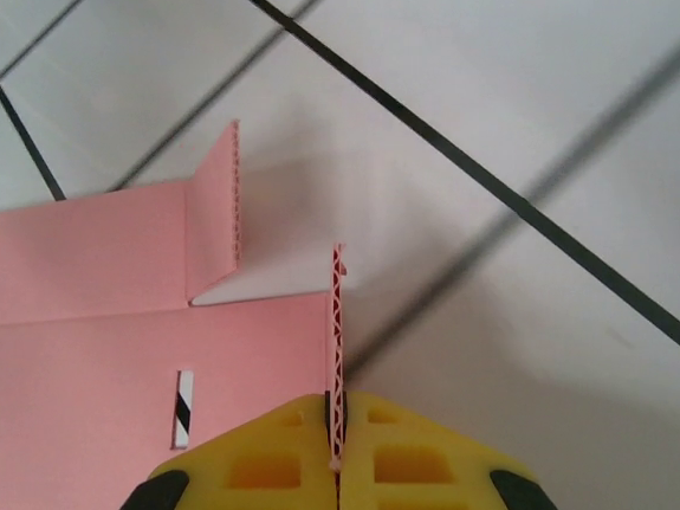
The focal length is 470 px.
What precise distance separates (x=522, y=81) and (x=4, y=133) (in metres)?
0.196

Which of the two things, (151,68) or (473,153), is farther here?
(151,68)

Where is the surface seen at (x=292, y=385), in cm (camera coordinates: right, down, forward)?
(-1.2, 3.3, 11.8)

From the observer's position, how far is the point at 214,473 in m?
0.062

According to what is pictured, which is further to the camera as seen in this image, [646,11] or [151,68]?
[151,68]

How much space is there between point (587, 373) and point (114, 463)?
0.120m

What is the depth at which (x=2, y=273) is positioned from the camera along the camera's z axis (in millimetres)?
157

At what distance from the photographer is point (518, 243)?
0.367 ft

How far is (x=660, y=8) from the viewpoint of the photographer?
118 mm

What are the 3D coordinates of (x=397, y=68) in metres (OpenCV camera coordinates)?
(0.017, -0.055, 0.137)

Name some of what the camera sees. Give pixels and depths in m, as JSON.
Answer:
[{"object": "flat box", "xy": [79, 352], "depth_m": 0.138}]

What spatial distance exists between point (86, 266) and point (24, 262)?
2.8 cm

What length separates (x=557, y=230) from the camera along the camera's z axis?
110 mm

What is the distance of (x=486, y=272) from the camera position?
0.112 m

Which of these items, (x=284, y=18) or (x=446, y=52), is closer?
(x=446, y=52)

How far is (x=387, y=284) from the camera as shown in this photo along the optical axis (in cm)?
11.9

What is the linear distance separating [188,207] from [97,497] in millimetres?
83

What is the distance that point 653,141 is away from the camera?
0.109 meters
